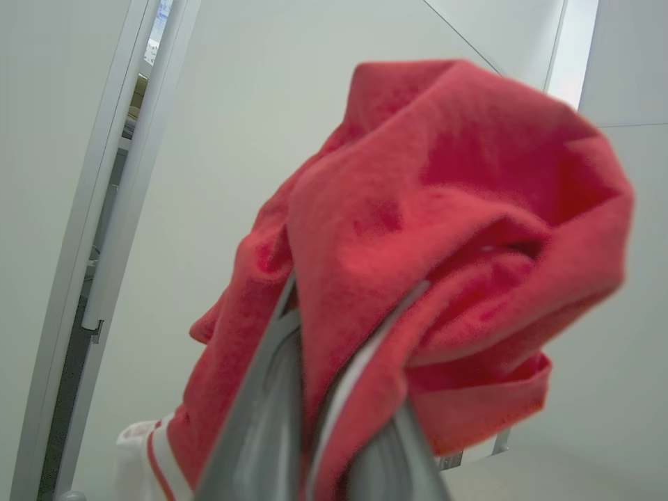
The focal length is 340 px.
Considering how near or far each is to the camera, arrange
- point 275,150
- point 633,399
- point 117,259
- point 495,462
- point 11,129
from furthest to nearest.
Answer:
point 633,399
point 495,462
point 275,150
point 117,259
point 11,129

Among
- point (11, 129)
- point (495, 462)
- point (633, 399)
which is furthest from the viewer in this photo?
point (633, 399)

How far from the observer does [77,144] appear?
0.41 metres

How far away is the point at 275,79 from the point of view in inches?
21.53

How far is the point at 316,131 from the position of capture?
2.000 feet

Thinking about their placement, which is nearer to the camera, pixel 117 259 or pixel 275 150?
pixel 117 259

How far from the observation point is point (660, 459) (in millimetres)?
697

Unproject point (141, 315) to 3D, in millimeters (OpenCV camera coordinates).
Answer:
(-279, 94, 485)

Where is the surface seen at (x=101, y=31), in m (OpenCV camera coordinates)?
(-0.287, -0.270, 0.400)

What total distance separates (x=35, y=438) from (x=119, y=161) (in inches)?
15.20

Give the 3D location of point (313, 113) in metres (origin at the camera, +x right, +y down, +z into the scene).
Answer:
(-0.037, -0.242, 0.600)

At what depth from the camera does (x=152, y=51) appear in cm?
44.4

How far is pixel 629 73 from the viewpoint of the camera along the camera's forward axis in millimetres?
809

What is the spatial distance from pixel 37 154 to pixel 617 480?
3.782 feet

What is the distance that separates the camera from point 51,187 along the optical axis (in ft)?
1.30

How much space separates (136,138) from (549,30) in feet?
3.90

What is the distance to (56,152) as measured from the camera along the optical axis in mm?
393

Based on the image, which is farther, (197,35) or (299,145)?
(299,145)

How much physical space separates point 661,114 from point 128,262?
112.2cm

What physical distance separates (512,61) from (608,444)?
977 millimetres

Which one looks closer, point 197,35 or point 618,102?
point 197,35

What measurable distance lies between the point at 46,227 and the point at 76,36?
23.3 cm

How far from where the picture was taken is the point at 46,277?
40.8cm
